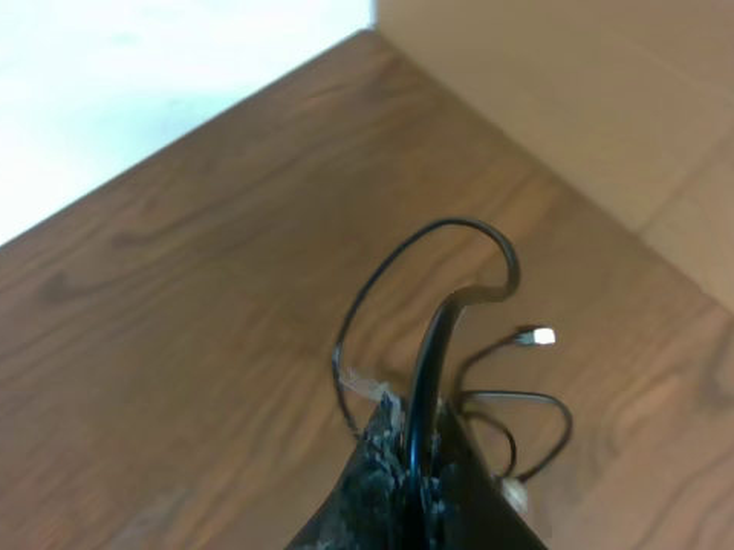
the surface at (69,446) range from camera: 42.3 centimeters
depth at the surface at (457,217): 51.2 centimeters
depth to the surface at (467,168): 53.9 centimeters
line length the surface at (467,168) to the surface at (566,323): 19.8 centimeters
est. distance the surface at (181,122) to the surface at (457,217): 31.5 centimeters
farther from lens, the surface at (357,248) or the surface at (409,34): The surface at (409,34)
